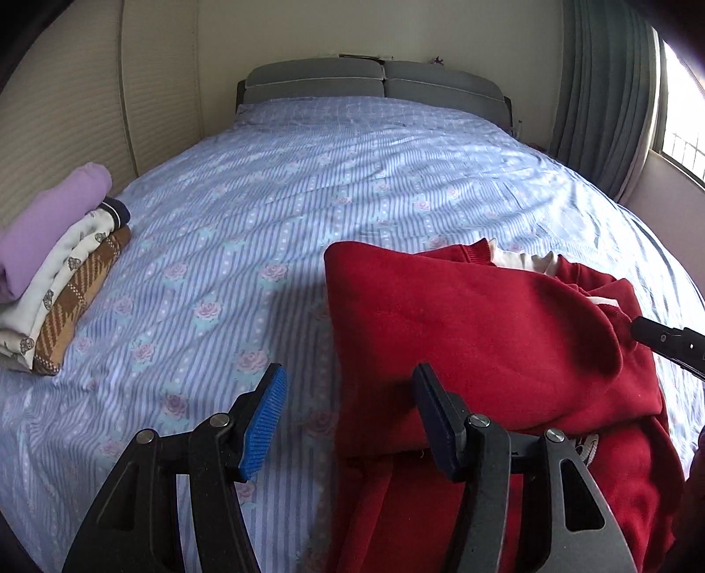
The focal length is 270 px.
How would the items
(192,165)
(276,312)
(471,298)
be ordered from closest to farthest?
(471,298) → (276,312) → (192,165)

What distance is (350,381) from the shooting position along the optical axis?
13.9cm

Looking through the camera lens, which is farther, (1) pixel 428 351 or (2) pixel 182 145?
(2) pixel 182 145

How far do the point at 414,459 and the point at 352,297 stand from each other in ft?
0.332

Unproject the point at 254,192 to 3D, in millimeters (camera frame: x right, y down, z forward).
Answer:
(-139, -156, 357)

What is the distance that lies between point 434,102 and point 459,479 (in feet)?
6.002

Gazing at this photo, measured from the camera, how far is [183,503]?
0.102m

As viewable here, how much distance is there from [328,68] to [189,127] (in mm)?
1069

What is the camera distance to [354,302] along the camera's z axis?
163 mm

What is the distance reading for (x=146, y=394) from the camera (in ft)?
0.484

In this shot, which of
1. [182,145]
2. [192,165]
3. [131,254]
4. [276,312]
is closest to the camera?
[276,312]

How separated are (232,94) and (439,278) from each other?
7.198 ft

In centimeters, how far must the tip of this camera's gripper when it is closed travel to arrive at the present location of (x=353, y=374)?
1.1

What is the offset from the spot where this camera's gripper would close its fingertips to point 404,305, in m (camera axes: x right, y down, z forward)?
(0.033, -0.031, 0.028)

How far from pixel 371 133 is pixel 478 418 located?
75.5 centimetres

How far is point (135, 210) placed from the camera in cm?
36.1

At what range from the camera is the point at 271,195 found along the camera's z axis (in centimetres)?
34.3

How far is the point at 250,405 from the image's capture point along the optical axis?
85mm

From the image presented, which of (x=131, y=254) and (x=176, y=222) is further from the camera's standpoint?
(x=176, y=222)

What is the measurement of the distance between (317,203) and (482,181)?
11.61 inches

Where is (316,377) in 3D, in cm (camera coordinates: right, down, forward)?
(-2.1, 5.1, 16.9)

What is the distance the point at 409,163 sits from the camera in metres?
0.447

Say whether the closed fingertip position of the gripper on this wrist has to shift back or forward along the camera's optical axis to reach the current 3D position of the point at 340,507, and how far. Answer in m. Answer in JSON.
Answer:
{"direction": "back", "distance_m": 0.020}

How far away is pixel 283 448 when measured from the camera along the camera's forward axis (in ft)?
0.451

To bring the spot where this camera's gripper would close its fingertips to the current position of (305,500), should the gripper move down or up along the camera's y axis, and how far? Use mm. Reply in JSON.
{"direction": "down", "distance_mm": 75}

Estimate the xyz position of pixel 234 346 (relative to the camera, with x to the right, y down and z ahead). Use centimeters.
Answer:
(-8.3, 3.5, 18.2)
